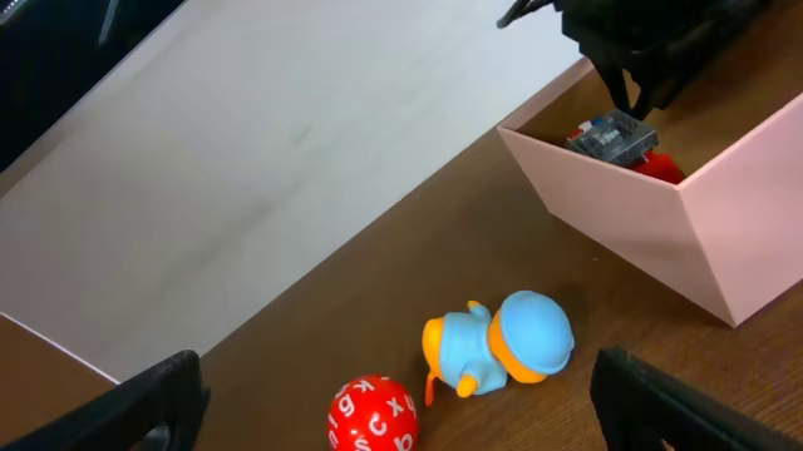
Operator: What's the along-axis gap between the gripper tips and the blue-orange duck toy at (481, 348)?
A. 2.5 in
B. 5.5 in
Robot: B.
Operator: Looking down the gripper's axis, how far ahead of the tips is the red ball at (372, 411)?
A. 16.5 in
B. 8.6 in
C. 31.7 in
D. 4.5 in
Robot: D.
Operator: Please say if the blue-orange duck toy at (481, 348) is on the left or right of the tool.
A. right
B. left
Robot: A.
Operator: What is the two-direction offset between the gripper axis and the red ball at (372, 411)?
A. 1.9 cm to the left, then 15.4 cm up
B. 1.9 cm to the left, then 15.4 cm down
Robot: B.
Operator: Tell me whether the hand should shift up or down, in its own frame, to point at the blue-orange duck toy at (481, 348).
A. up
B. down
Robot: B.
